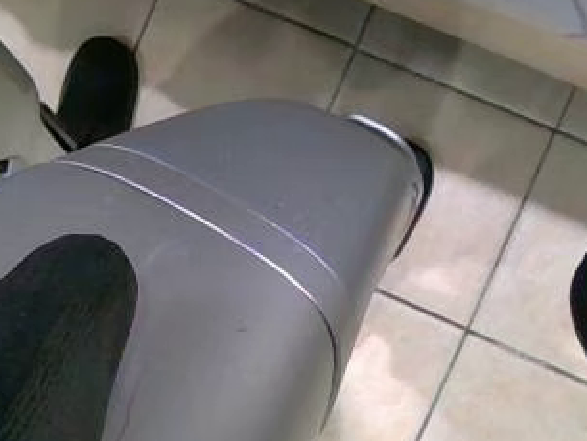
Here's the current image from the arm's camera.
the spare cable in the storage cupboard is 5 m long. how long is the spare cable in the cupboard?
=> 5 m
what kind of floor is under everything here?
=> it's a floor of pale beige tiles with dark grout lines.
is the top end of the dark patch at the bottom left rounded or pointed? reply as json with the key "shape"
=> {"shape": "rounded"}
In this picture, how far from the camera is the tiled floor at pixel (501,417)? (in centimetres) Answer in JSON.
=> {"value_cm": 67.6}
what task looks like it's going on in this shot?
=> no clear task can be made out, as it mostly just shows a smooth grey casing above the floor.
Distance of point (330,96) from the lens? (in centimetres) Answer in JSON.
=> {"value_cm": 69.2}
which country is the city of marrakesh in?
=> marrakesh is in morocco.
